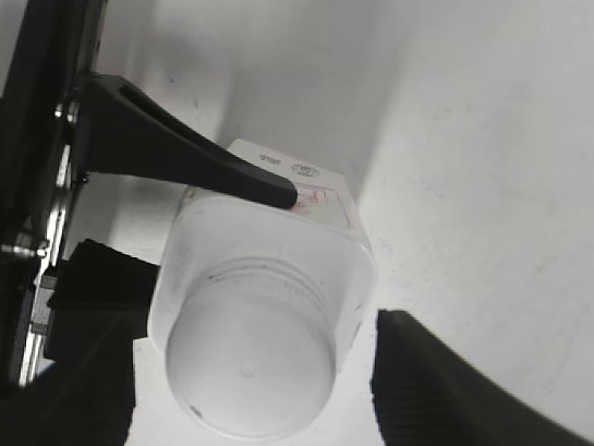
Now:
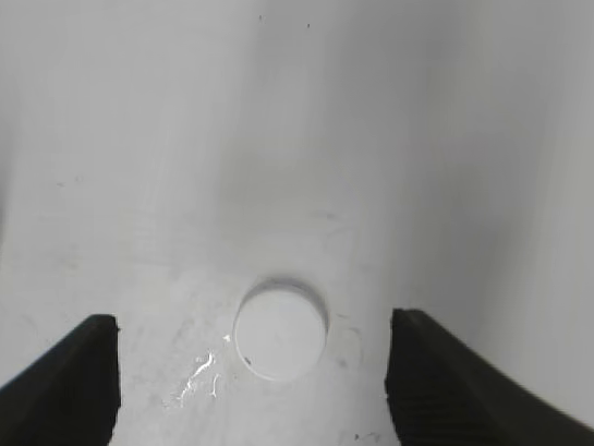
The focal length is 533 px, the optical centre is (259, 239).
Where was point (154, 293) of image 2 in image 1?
[527, 227]
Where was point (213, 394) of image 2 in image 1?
[562, 326]
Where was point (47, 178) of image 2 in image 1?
[440, 98]
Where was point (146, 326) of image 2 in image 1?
[510, 258]
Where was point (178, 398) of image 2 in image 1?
[525, 327]
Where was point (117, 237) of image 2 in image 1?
[502, 166]
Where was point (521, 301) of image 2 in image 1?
out of view
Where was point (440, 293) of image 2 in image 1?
out of view
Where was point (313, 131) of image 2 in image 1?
out of view
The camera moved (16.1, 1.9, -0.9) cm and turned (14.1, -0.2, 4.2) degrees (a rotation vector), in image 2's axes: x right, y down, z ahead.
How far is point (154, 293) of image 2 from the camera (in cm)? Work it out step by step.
In image 1: (527, 227)
Lens distortion: small
Without the rotation = (527, 227) rotated by (-14.1, 0.2, -4.2) degrees = (538, 340)
Parallax in x = 538 - 154 = 384 px
Pixels from centre = 538 - 259 = 279 px
Depth = (focal length * move right - pixels from centre * move ahead) / parallax = (533 * 16.1 - 279 * (-0.9)) / 384 = (8581.3 - (-251.1)) / 384 = 8832.4 / 384 = 23.0 cm
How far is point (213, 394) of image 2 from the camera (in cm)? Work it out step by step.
In image 1: (562, 326)
Lens distortion: small
Without the rotation = (562, 326) rotated by (-14.1, 0.2, -4.2) degrees = (597, 444)
Parallax in x = 597 - 213 = 384 px
Pixels from centre = 597 - 259 = 338 px
Depth = (focal length * move right - pixels from centre * move ahead) / parallax = (533 * 16.1 - 338 * (-0.9)) / 384 = (8581.3 - (-304.2)) / 384 = 8885.5 / 384 = 23.1 cm
